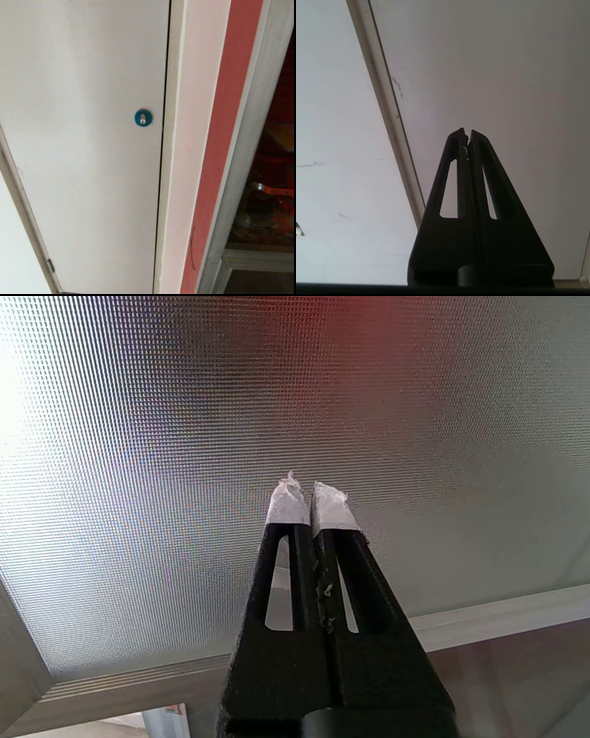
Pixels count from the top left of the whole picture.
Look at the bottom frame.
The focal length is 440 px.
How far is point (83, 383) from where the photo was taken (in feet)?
0.973

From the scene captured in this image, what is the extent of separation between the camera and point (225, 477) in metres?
0.365

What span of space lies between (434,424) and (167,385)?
0.212 m

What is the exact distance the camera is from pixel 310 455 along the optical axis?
363mm

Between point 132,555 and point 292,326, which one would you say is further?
point 132,555

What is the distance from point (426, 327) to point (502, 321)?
0.183ft

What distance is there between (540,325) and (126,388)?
0.301 meters

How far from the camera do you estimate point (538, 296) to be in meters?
0.309

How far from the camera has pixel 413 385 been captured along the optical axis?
0.338 m

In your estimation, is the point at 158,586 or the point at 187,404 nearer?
the point at 187,404

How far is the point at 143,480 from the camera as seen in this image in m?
0.355

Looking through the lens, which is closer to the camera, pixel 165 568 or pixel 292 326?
pixel 292 326

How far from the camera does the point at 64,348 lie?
0.282 metres

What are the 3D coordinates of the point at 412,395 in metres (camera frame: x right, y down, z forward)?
(0.090, -0.095, 0.343)

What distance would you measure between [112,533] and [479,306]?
0.343 m

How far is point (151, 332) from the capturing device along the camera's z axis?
11.26 inches

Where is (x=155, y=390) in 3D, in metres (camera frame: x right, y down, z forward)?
(-0.102, -0.092, 0.310)

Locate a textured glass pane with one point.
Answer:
(242, 404)
